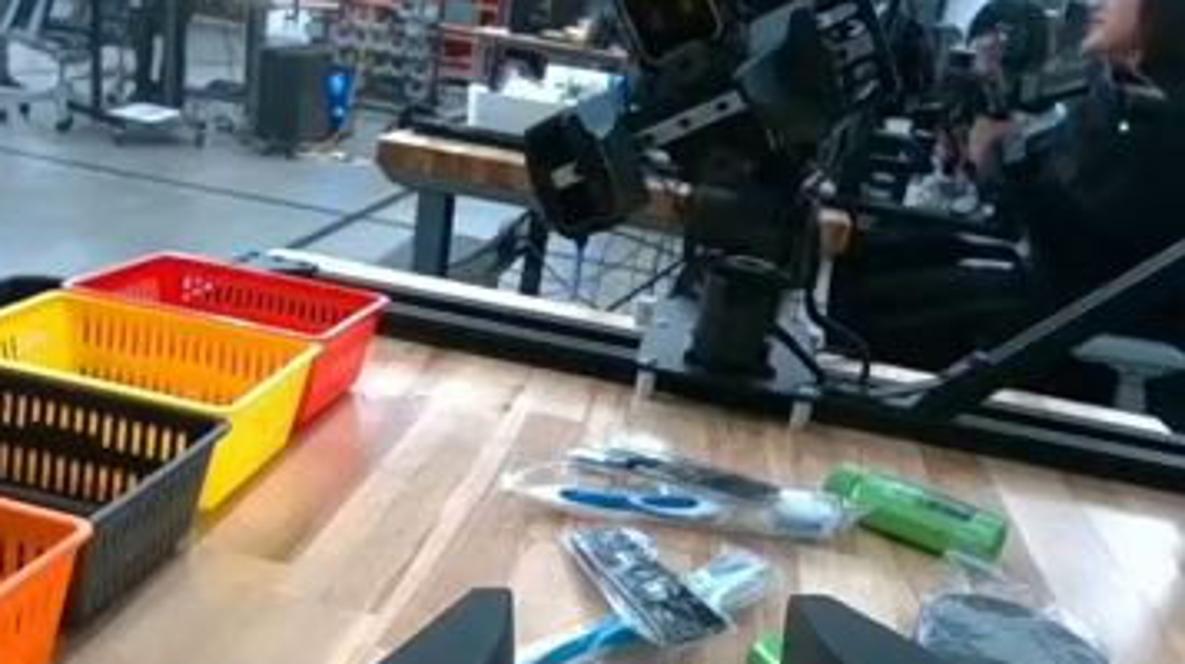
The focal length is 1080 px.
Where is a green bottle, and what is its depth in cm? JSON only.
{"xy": [907, 512], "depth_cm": 56.8}
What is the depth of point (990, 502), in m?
0.68
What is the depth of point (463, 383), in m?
0.71
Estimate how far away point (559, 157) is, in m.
0.56
